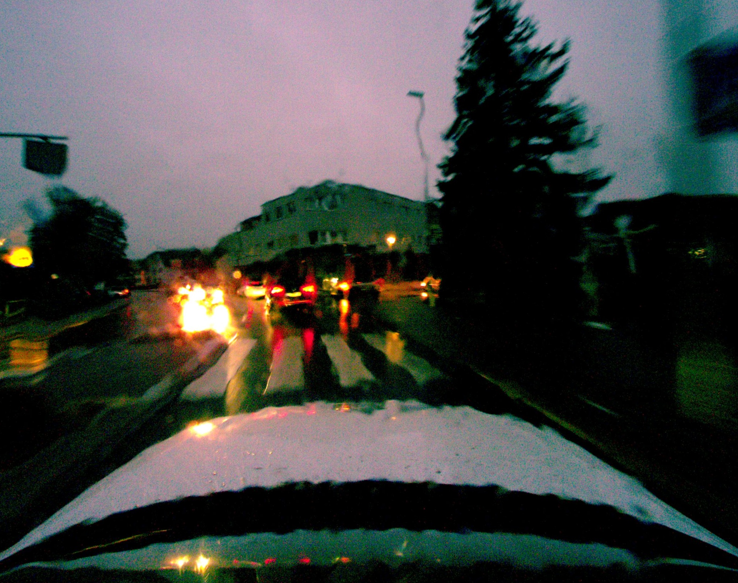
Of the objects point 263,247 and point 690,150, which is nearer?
point 690,150

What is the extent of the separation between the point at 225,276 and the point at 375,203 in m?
36.2

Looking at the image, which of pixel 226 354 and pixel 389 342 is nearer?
pixel 226 354

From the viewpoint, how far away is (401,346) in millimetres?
7373

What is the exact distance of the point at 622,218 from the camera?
19407 mm

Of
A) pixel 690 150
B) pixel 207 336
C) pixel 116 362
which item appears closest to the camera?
pixel 690 150

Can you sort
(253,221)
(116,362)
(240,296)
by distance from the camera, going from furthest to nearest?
(253,221) > (240,296) > (116,362)

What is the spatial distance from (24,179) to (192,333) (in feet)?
19.8

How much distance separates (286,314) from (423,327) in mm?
6019

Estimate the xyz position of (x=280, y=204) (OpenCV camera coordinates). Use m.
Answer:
(-10.02, -9.76, 37.79)

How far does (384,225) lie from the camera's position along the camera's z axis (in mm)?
39359

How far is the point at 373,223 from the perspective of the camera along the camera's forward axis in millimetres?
37350

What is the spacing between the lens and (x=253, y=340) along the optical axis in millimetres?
8189

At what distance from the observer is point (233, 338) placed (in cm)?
839

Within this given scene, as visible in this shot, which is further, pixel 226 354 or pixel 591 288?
pixel 591 288

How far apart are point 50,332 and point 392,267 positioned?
27.9 metres

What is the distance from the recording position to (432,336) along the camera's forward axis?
328 inches

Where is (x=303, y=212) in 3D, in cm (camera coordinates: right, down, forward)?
(-674, -799, 3423)

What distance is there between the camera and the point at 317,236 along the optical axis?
35715 millimetres

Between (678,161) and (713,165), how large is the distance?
456mm

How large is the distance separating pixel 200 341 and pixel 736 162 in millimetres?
9177

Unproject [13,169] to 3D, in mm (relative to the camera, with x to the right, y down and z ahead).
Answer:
(-3439, -1165, 3116)

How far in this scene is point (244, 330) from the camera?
9.51 m
